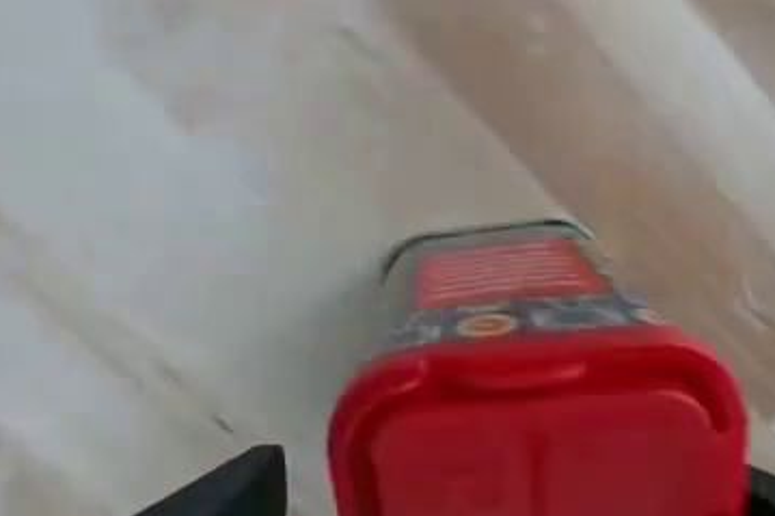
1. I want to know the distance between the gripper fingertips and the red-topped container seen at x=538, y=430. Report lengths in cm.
3.7 centimetres
